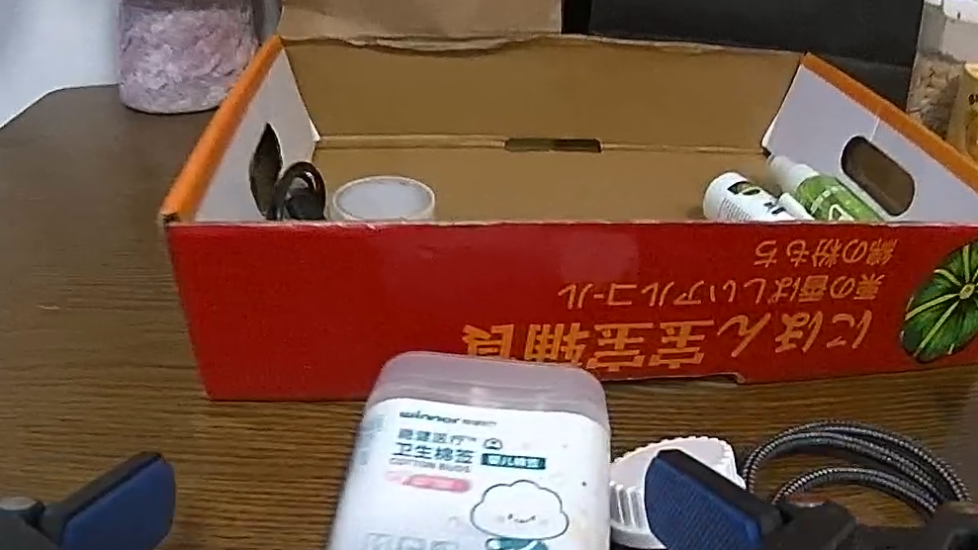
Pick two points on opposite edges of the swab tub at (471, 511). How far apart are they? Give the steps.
True span ~ 6.3 cm
Opposite edges: (338, 503), (609, 522)
Span in the image = sqrt((609 - 338)**2 + (522 - 503)**2) = 272 px
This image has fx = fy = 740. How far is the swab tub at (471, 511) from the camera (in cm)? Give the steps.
Depth = focal length * true span / span in the image = 740 * 6.3 / 272 = 17.1 cm
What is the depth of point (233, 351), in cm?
24.0
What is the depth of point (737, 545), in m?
0.102
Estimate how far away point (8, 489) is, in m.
0.214
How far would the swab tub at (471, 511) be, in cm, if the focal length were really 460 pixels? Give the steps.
Depth = focal length * true span / span in the image = 460 * 6.3 / 272 = 10.7 cm
